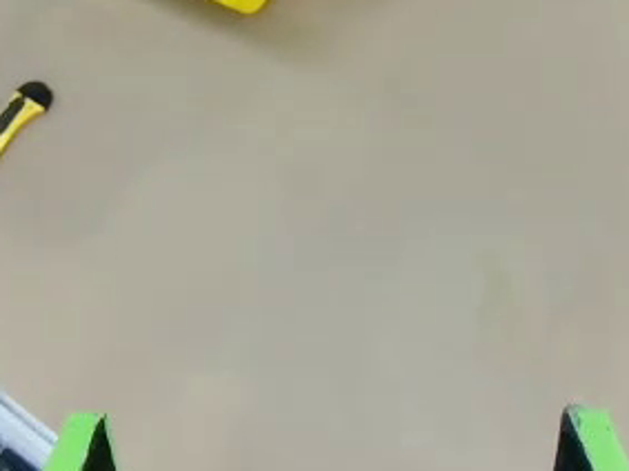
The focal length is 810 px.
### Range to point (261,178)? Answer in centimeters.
Roughly 62.2 centimeters from the viewpoint.

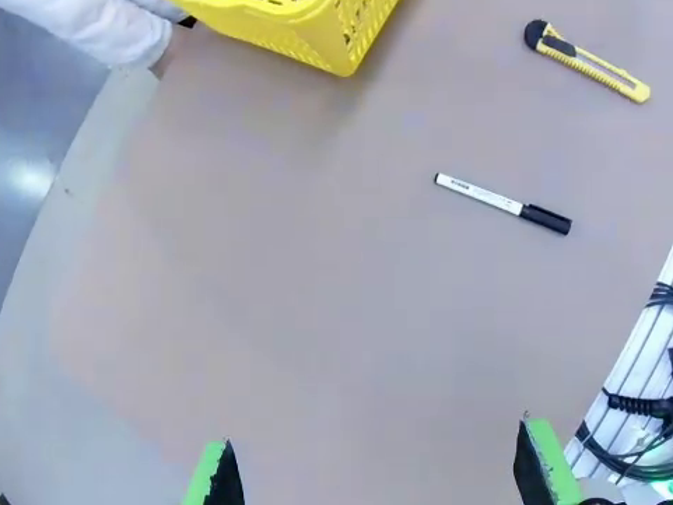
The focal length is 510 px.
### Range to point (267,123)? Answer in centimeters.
Roughly 53.7 centimeters from the viewpoint.

